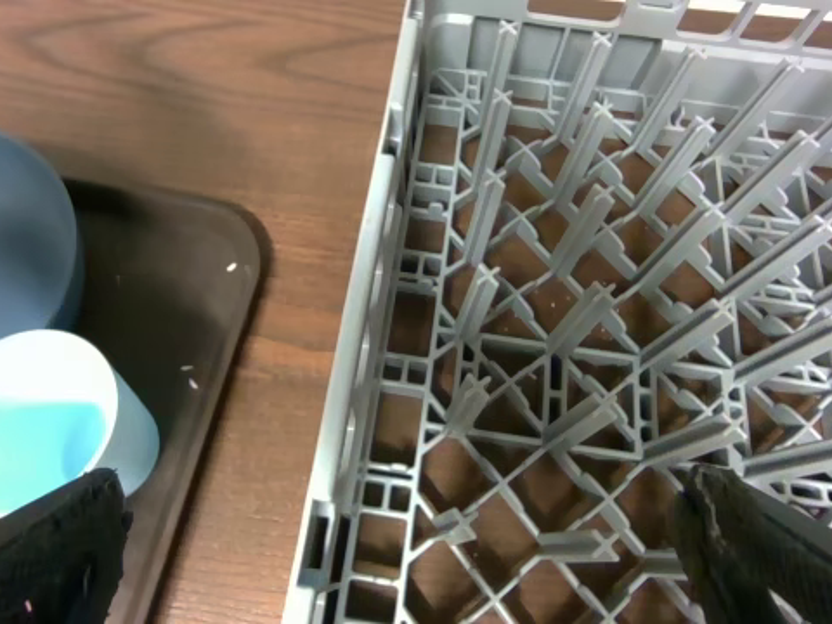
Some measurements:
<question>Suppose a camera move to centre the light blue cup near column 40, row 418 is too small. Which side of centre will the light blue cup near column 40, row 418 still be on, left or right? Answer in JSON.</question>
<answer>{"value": "left"}</answer>
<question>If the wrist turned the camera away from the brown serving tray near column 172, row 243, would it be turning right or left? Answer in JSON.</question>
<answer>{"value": "right"}</answer>
